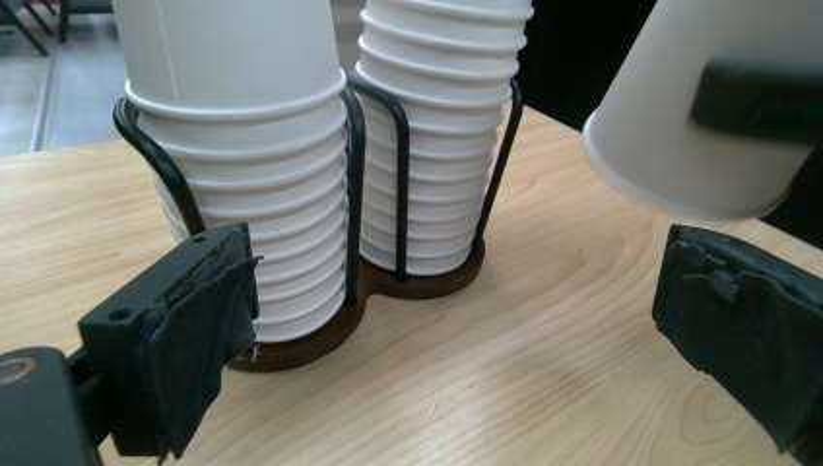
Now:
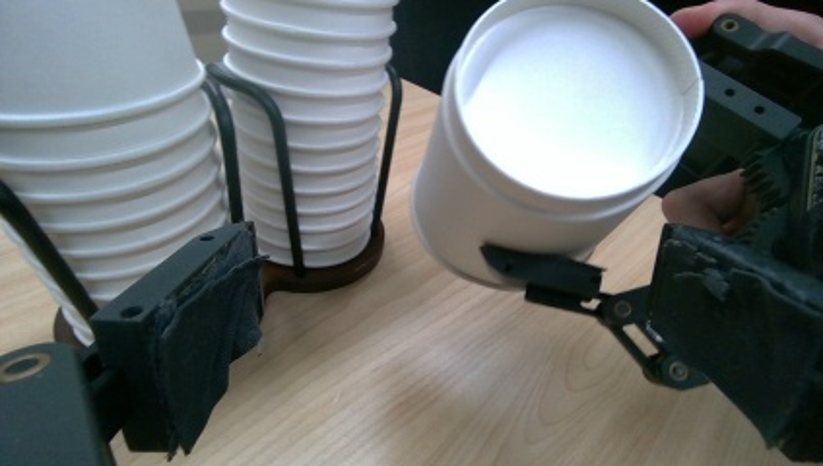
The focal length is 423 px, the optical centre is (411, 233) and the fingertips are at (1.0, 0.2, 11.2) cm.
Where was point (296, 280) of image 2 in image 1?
[396, 285]
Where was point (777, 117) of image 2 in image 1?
out of view
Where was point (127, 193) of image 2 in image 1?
[268, 186]
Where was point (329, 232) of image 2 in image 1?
[434, 241]
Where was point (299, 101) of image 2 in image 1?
[425, 110]
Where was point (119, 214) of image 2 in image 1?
[259, 205]
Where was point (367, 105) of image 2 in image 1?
[488, 118]
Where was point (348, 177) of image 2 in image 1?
[459, 188]
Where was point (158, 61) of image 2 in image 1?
[311, 67]
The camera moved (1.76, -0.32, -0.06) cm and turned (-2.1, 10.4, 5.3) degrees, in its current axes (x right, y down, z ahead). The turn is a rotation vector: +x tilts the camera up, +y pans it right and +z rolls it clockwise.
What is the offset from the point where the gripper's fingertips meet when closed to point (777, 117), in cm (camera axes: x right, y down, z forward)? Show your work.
In image 1: out of view, so can't triangulate
Depth by eye ≈ 13.0 cm
Right of the camera ≈ 11.4 cm
Down from the camera ≈ -3.6 cm
Offset = (right, down, depth) − fingertips = (11.4, -3.6, 13.0) − (1.0, 0.2, 11.2) = (10.4, -3.8, 1.8) cm
If I closed now, would that point be between the fingertips? no
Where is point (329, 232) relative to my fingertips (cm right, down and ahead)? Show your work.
In image 1: (434, 241)
Lens distortion: small
Corrected for the turn = (434, 241) rotated by (2.1, -10.4, -5.3) degrees = (357, 227)
Parallax in x = 357 − 329 = 28 px
Pixels from centre = 357 − 411 = -54 px
Depth = (focal length × move right − pixels from centre × move ahead) / parallax = (423 × 1.76 − (-54) × (-0.06)) / 28 = (744.48 − 3.24) / 28 = 741.24 / 28 = 26.5 cm
Right of the camera = (x − centre x) × depth / focal length = (329 − 411) × 26.5 / 423 = -5.1 cm
Down from the camera = (y − centre y) × depth / focal length = (232 − 233) × 26.5 / 423 = -0.1 cm
Offset = (right, down, depth) − fingertips = (-5.1, -0.1, 26.5) − (1.0, 0.2, 11.2) = (-6.1, -0.3, 15.3) cm
If I closed now, would that point be between the fingertips? no
